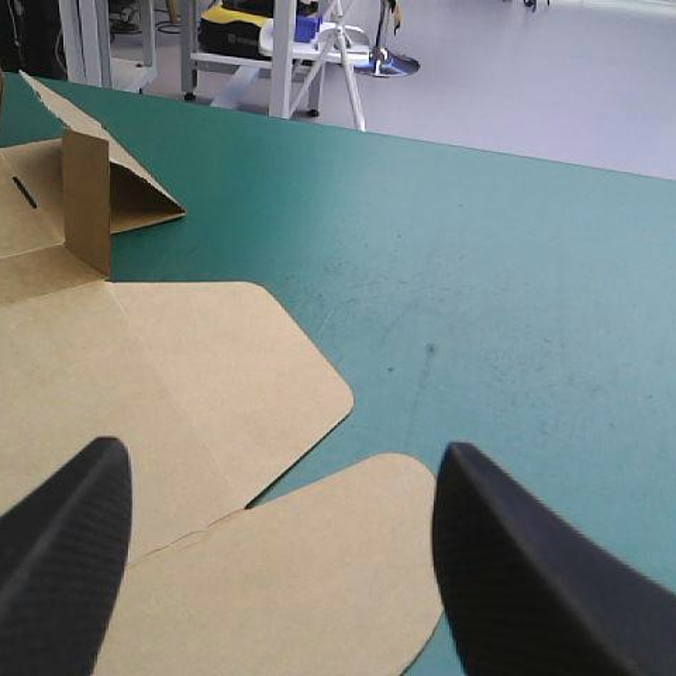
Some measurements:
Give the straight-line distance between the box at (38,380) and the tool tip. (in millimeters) approximately 307 millimeters
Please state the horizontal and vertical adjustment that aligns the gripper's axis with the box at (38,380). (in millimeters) left: 137 millimeters, then down: 107 millimeters
